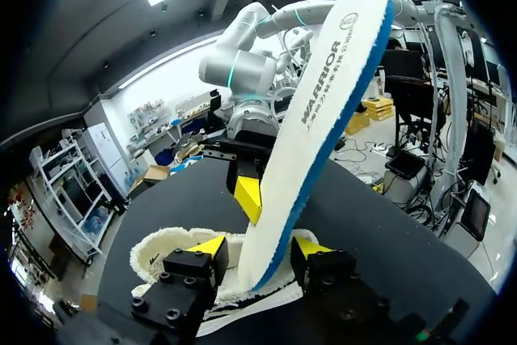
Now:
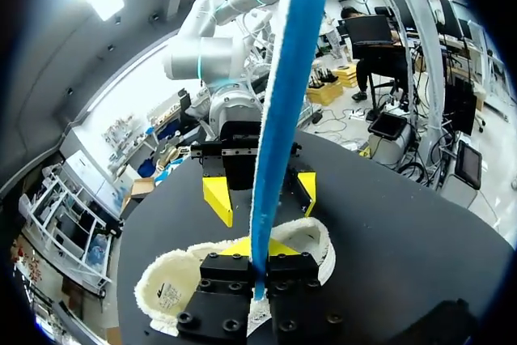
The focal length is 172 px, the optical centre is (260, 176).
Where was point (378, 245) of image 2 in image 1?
[362, 270]
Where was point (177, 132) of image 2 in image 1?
[202, 130]
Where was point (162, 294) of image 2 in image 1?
[154, 262]
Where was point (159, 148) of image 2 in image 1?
[181, 141]
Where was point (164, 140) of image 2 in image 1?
[188, 135]
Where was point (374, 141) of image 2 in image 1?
[388, 177]
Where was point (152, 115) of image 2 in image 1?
[181, 108]
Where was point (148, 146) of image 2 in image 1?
[170, 137]
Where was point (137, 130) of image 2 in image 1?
[163, 119]
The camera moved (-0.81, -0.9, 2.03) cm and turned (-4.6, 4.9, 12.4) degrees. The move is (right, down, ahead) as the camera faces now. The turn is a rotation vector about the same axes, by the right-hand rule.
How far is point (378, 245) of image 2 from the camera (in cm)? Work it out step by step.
Same point in image 1: (362, 270)
Lens distortion: too large to triangulate
Estimated depth ≈ 14.9 cm
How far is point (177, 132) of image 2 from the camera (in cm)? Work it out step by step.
Same point in image 1: (202, 130)
Lens distortion: too large to triangulate
Estimated depth ≈ 127.2 cm
